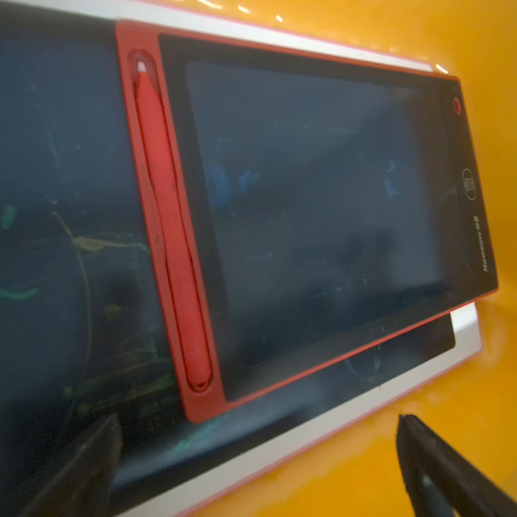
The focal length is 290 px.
**What's the fingertip-to-target distance if the target is the red stylus located at (149,104)? [inches]**
4.4 in

**What's the fingertip-to-target distance if the target is the red tablet located at (306,171)? [inches]**
4.0 in

